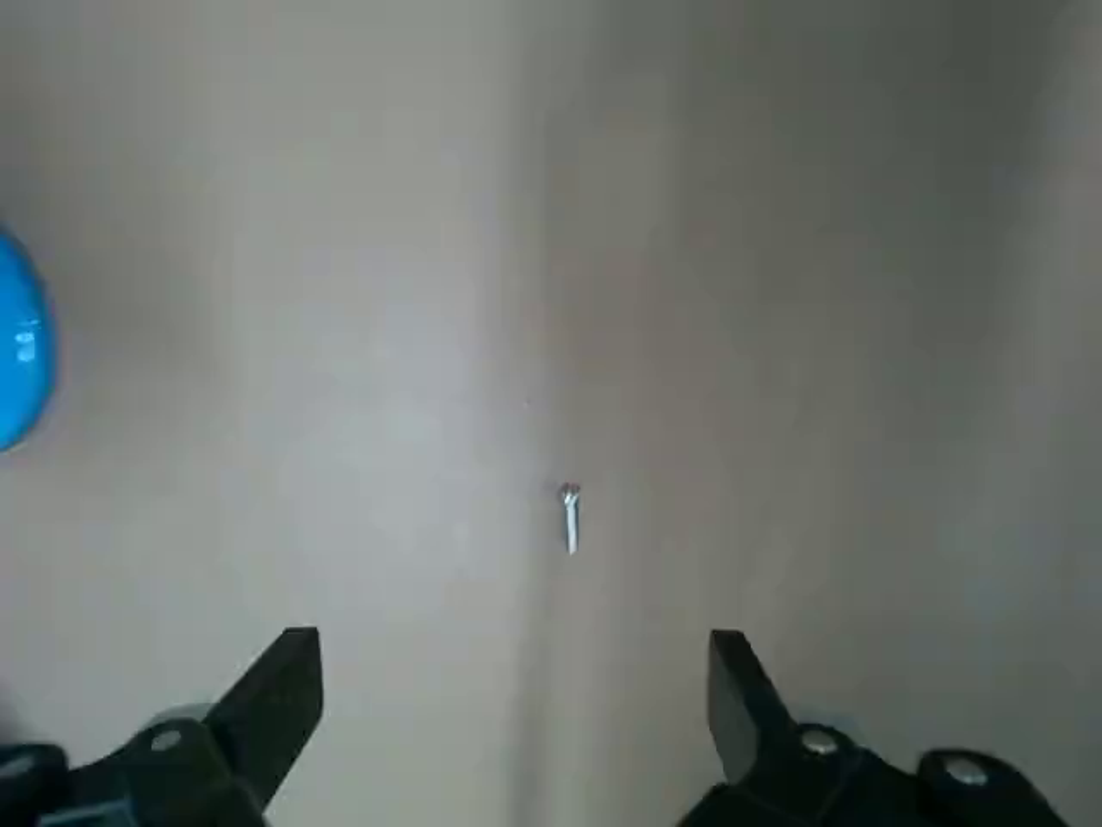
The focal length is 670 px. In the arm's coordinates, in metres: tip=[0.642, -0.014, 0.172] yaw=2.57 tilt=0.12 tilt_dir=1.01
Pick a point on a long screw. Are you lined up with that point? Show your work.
Long screw: pixel (570, 519)
Going straight down, the gripper lands at: (542, 442)
Error right in the picture ≈ 0.014 m
Error up in the picture ≈ -0.040 m
Picture right, in the arm's axes = (cos(yaw), sin(yaw)) = (cos(2.57), sin(2.57)) = (-0.841, 0.541)
Picture up, in the arm's axes = (-sin(yaw), cos(yaw)) = (-0.541, -0.841)
Move = error right * picture right + error up * picture up = 0.014 * (-0.841, 0.541) + (-0.040) * (-0.541, -0.841) = (0.010, 0.041) m
New position = tip + move = (0.642, -0.014) + (0.010, 0.041) = (0.652, 0.027) m
Length of the move = sqrt(0.010^2 + 0.041^2) = 0.042 m
Lined up (within 0.02 m)? 0.042 >= 0.02, so no
